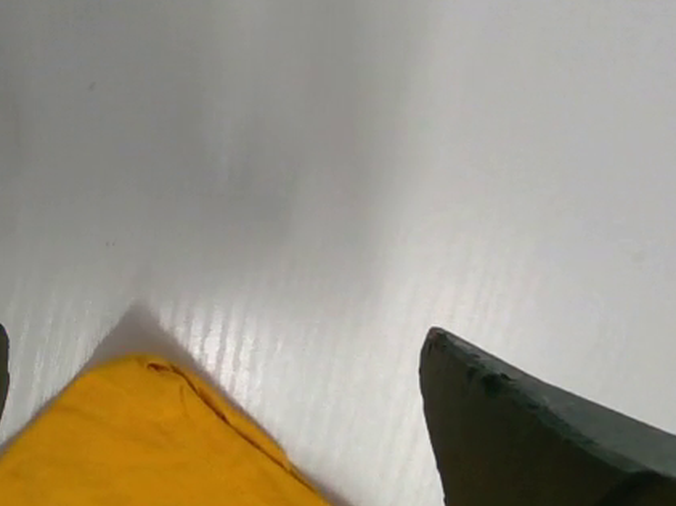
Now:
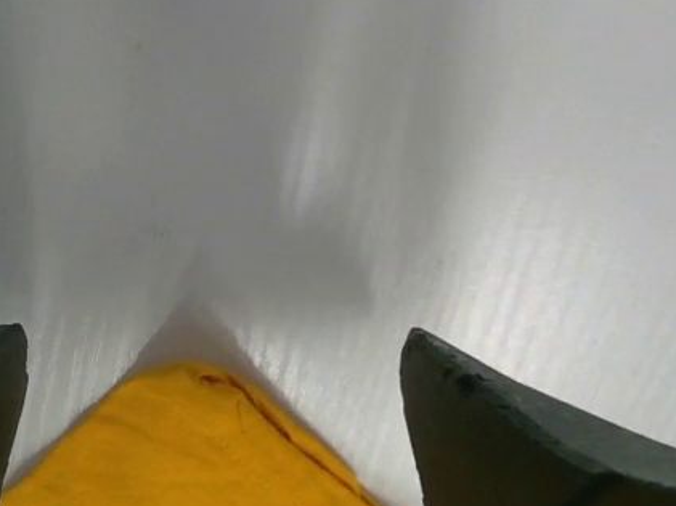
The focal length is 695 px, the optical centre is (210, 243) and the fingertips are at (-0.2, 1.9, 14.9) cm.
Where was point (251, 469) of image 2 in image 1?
[194, 451]
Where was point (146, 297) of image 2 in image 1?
[100, 300]
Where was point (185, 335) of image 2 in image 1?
[133, 332]
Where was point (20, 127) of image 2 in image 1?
out of view
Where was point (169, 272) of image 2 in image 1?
[120, 277]
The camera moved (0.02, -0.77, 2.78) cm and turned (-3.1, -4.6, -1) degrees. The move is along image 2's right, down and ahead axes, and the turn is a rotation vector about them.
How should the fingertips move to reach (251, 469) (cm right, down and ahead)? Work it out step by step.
In image 1: (194, 451)
Lens distortion: small
With the camera's turn undone = (194, 451) rotated by (3.1, 4.6, 1) degrees = (246, 411)
Disparity in y = 411 - 469 = -58 px
Pixels from centre = 411 - 243 = 168 px
Depth = (focal length * move down - pixels from centre * move ahead) / disparity = (695 * (-0.77) - 168 * 2.78) / (-58) = (-535.15 - 467.04) / (-58) = -1002.19 / (-58) = 17.3 cm
Right of the camera = (x - centre x) * depth / focal length = (251 - 210) * 17.3 / 695 = 1.0 cm
Down from the camera = (y - centre y) * depth / focal length = (469 - 243) * 17.3 / 695 = 5.6 cm
From the fingertips = (right, down, depth) - fingertips = (1.0, 5.6, 17.3) - (-0.2, 1.9, 14.9) = (1.2, 3.7, 2.4) cm
Between the fingers? no
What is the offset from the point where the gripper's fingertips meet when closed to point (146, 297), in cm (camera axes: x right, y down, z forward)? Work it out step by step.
In image 1: (100, 300)
Lens distortion: small
With the camera's turn undone = (100, 300) rotated by (3.1, 4.6, 1) degrees = (156, 260)
Disparity in y = 260 - 297 = -37 px
Pixels from centre = 260 - 243 = 17 px
Depth = (focal length * move down - pixels from centre * move ahead) / disparity = (695 * (-0.77) - 17 * 2.78) / (-37) = (-535.15 - 47.26) / (-37) = -582.41 / (-37) = 15.7 cm
Right of the camera = (x - centre x) * depth / focal length = (146 - 210) * 15.7 / 695 = -1.4 cm
Down from the camera = (y - centre y) * depth / focal length = (297 - 243) * 15.7 / 695 = 1.2 cm
From the fingertips = (right, down, depth) - fingertips = (-1.4, 1.2, 15.7) - (-0.2, 1.9, 14.9) = (-1.2, -0.7, 0.8) cm
Between the fingers? maybe
